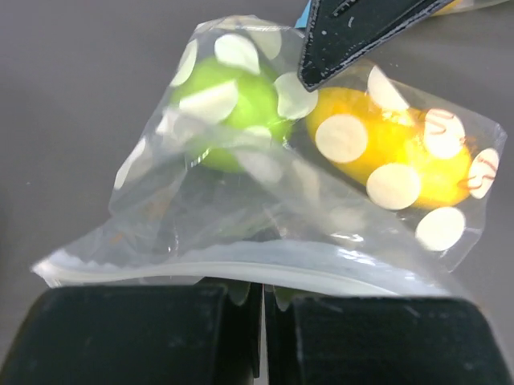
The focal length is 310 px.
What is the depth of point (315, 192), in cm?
19.7
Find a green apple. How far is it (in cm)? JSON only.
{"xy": [229, 96], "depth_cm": 18.7}
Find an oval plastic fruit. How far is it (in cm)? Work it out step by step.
Position in the image: (373, 143)
Edge pixels: (318, 96), (457, 203)
Apparent size = √((457 − 318)² + (203 − 96)²) = 175 px
Real size ≈ 10.4 cm
Distance from the camera = focal length × real size ÷ apparent size = 310 × 10.4 ÷ 175 = 18.4 cm
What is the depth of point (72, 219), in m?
0.24
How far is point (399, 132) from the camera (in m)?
0.18
